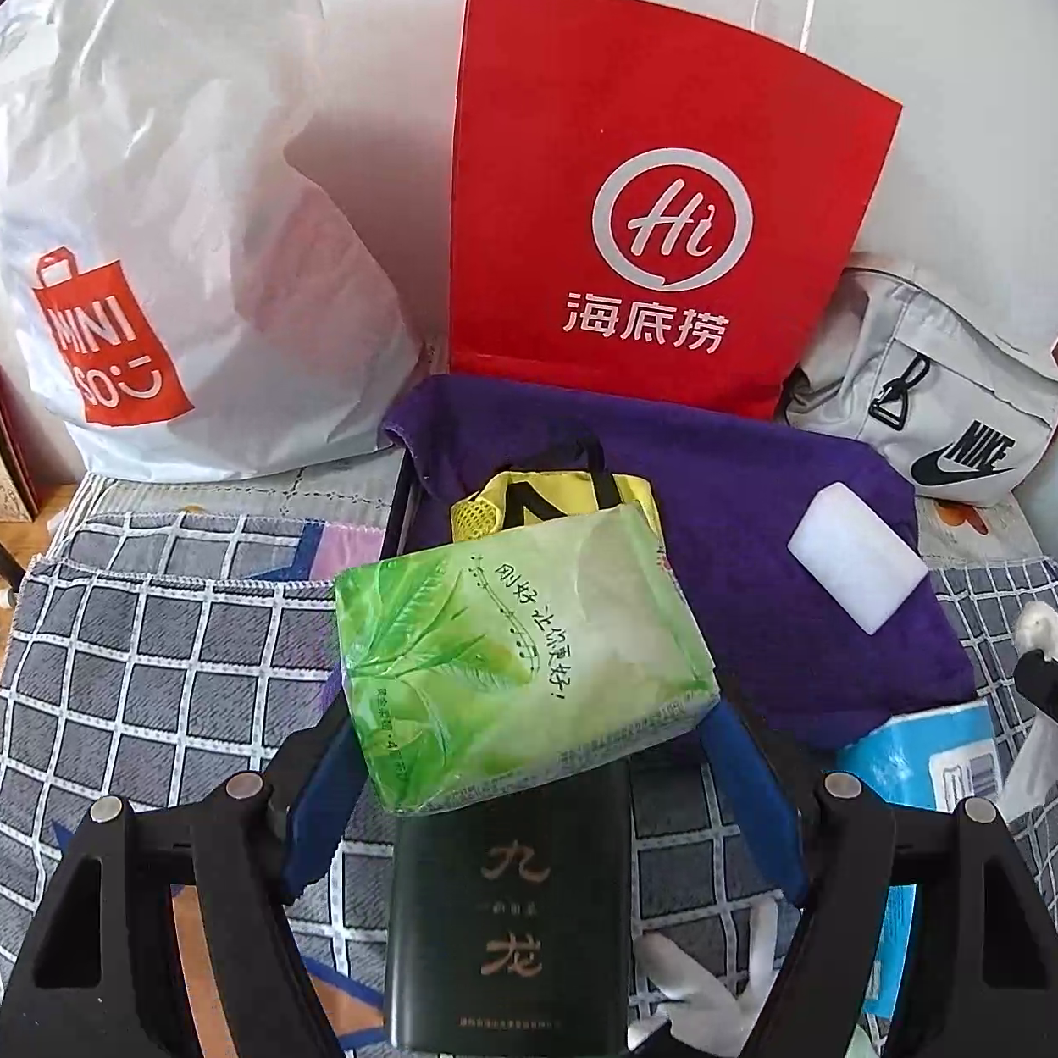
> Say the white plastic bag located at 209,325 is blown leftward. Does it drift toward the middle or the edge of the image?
The edge.
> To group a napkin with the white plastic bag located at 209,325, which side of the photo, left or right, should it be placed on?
Left.
